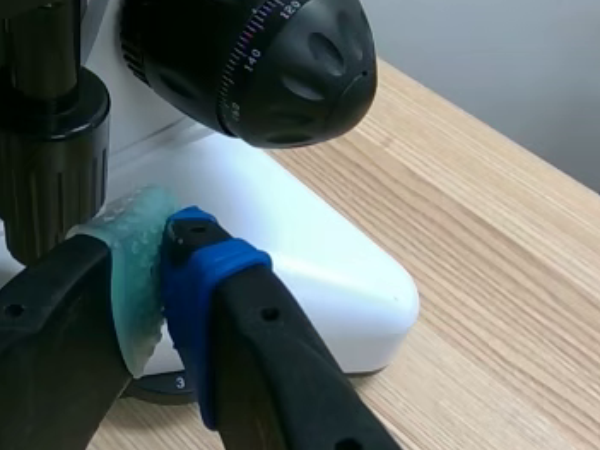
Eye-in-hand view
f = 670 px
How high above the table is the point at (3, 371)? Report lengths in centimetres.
14.5 cm.
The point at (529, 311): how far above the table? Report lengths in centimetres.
0.0 cm.
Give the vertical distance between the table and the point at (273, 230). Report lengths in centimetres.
5.5 cm.
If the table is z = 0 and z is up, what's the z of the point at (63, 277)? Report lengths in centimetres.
13.9 cm.
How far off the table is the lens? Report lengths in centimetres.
21.7 cm.
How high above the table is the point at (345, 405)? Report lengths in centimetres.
15.3 cm.
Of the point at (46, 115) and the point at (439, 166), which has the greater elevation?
The point at (46, 115).
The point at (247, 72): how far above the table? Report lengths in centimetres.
12.8 cm.
